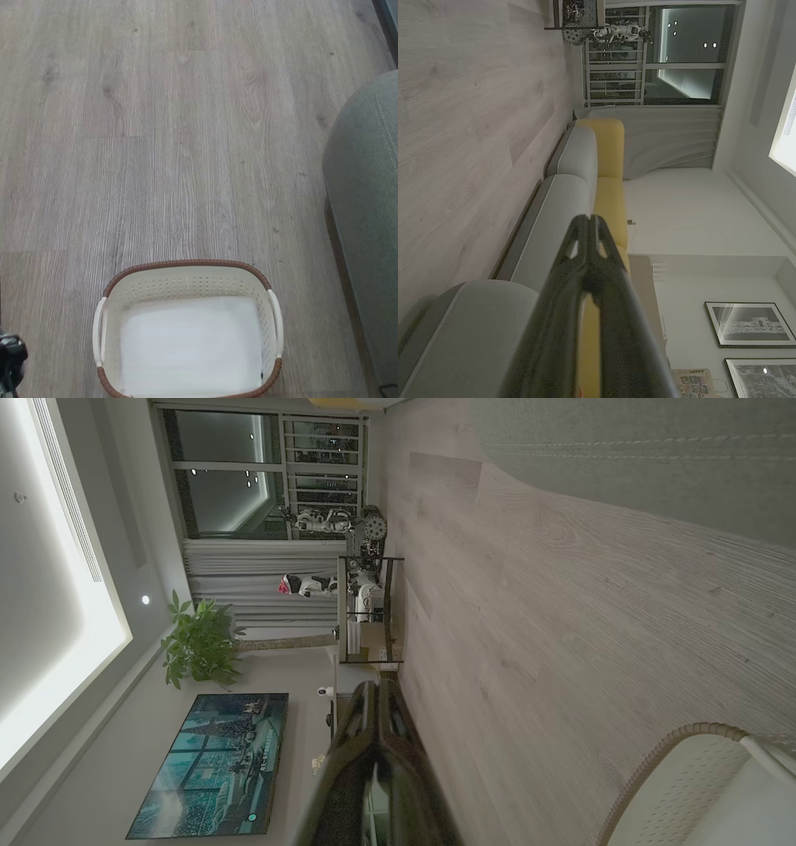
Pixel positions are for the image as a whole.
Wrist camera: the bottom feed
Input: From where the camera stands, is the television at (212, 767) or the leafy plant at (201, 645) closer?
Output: The television
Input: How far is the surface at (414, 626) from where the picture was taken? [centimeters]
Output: 215.9 cm
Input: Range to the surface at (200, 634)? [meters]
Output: 3.073 m
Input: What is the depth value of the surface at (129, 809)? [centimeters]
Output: 190.4 cm
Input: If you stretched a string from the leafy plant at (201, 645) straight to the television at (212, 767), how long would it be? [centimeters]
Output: 134.2 cm
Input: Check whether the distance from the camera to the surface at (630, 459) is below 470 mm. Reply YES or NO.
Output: YES
